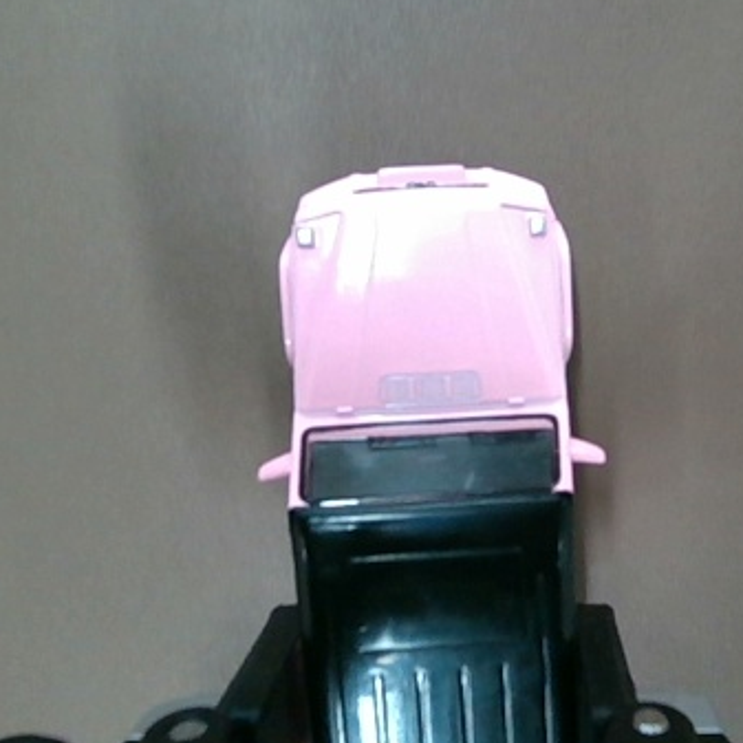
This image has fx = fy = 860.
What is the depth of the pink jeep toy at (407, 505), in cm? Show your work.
Actual span ≈ 4.5 cm
Opposite edges: (289, 505), (572, 505)
Apparent span = 572 − 289 = 283 px
Depth = focal length × actual span ÷ apparent span = 860 × 4.5 ÷ 283 = 13.7 cm
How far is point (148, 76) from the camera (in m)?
0.164
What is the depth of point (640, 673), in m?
0.184
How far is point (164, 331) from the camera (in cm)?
17.0
